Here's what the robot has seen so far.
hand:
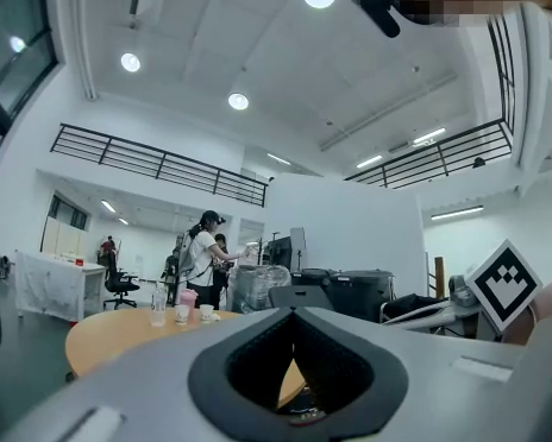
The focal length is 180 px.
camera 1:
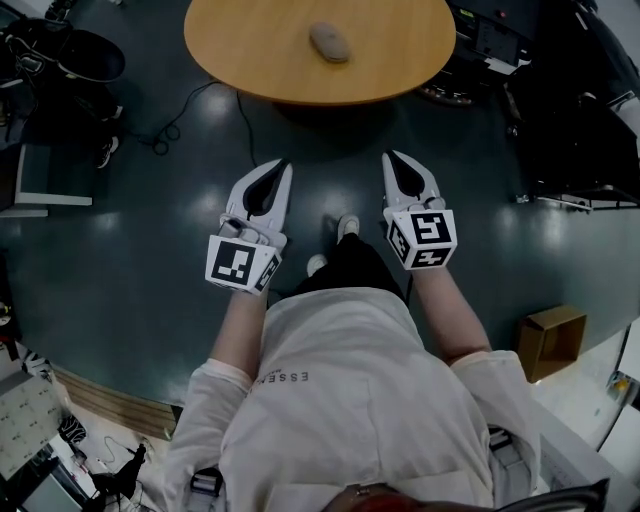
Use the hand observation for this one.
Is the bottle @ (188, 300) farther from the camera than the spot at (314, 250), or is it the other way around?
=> spot at (314, 250)
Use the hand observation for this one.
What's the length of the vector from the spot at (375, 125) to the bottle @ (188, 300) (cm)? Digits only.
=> 710
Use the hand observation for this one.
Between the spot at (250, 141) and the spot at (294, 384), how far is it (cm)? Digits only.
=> 609
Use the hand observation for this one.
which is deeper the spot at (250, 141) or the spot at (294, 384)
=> spot at (250, 141)
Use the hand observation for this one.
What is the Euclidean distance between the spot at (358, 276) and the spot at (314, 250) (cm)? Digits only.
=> 171
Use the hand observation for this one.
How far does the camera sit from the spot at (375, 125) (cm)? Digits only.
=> 536
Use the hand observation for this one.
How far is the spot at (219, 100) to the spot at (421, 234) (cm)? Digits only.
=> 622
